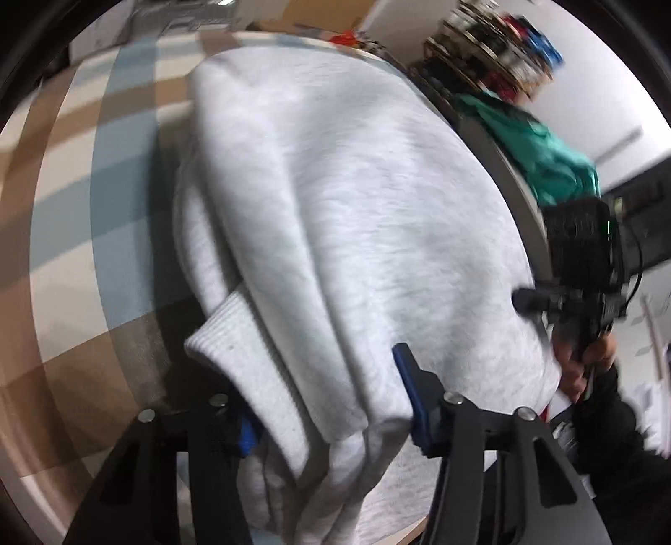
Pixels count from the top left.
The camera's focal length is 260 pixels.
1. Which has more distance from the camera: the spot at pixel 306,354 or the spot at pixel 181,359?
The spot at pixel 181,359
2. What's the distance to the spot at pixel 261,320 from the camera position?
Approx. 0.093 meters
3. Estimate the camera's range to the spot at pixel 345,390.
Approx. 0.085 meters
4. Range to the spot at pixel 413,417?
Approx. 0.084 meters
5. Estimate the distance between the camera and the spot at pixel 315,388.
Approx. 0.088 meters
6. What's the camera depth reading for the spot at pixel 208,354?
Approx. 0.075 meters
